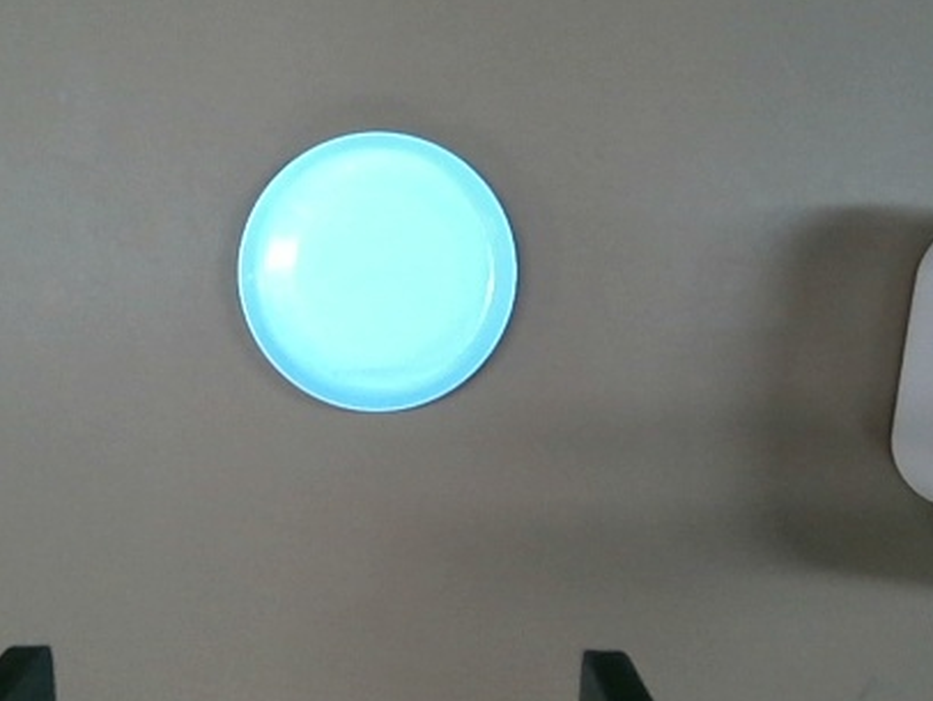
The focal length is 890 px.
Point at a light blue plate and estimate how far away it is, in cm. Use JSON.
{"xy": [378, 263], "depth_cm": 60.8}
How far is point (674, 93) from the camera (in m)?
0.607
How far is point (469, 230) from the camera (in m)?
0.605
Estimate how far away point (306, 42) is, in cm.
60.5
